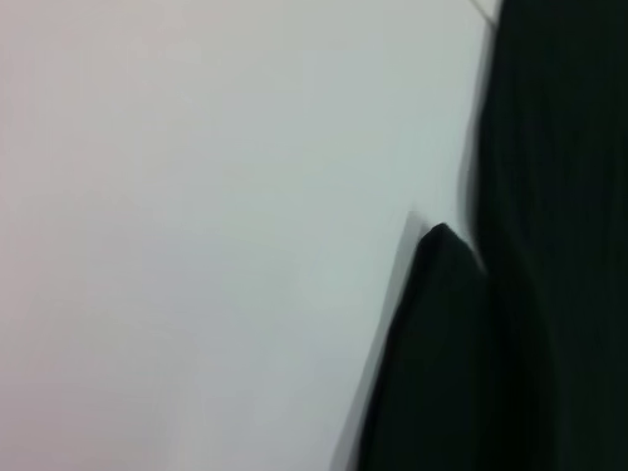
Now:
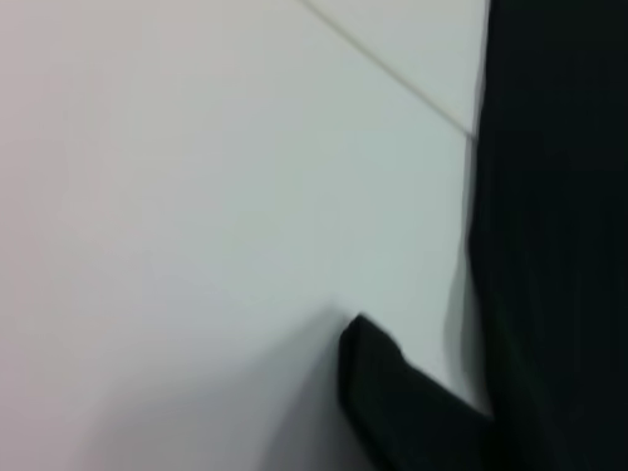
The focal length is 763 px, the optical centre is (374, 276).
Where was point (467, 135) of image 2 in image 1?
[487, 19]
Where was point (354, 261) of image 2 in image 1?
[367, 104]
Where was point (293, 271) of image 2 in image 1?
[305, 94]
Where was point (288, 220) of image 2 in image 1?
[305, 41]
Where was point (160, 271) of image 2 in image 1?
[169, 50]
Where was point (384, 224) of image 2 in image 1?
[399, 76]
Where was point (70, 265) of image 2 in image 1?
[75, 14]
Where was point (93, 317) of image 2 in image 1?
[95, 74]
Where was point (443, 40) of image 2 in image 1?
out of view
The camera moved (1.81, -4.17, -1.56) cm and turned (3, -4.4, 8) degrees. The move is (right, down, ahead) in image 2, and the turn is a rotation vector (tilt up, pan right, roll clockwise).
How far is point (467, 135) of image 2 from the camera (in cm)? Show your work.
Match in image 1: (487, 19)
Lens distortion: small
Corrected for the turn = (487, 19) rotated by (-3, 4.4, -8) degrees = (511, 43)
Shift in y = 43 - 135 = -92 px
Pixels from centre = 43 - 276 = -233 px
Depth = (focal length * move down - pixels from centre * move ahead) / shift = (763 * (-4.17) - (-233) * (-1.56)) / (-92) = (-3181.71 - 363.48) / (-92) = -3545.19 / (-92) = 38.5 cm
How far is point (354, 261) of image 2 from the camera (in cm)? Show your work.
Match in image 1: (367, 104)
Lens distortion: small
Corrected for the turn = (367, 104) rotated by (-3, 4.4, -8) degrees = (404, 144)
Shift in y = 144 - 261 = -117 px
Pixels from centre = 144 - 276 = -132 px
Depth = (focal length * move down - pixels from centre * move ahead) / shift = (763 * (-4.17) - (-132) * (-1.56)) / (-117) = (-3181.71 - 205.92) / (-117) = -3387.63 / (-117) = 29.0 cm
